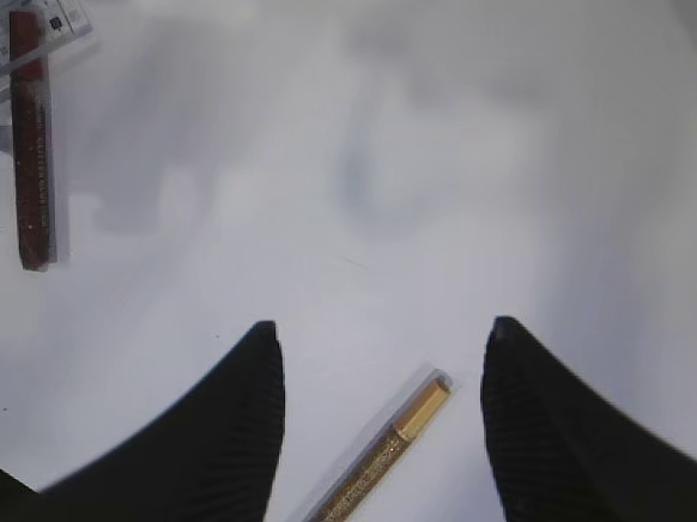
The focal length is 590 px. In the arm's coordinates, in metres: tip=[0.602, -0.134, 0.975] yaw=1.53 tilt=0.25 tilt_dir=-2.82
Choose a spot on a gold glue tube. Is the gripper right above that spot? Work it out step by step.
Gold glue tube: pixel (350, 492)
Where the gripper would land: (404, 193)
Offset right in the picture: about -0.026 m
Offset up in the picture: about -0.154 m
Picture right, in the arm's axes = (cos(yaw), sin(yaw)) = (cos(1.53), sin(1.53)) = (0.041, 0.999)
Picture up, in the arm's axes = (-sin(yaw), cos(yaw)) = (-0.999, 0.041)
Move = offset right * picture right + offset up * picture up = -0.026 * (0.041, 0.999) + (-0.154) * (-0.999, 0.041) = (0.153, -0.032) m
New position = tip + move = (0.602, -0.134) + (0.153, -0.032) = (0.755, -0.166) m
Distance to move = sqrt(0.153^2 + (-0.032)^2) = 0.156 m
Lined up (within 0.02 m)? 0.156 >= 0.02, so no
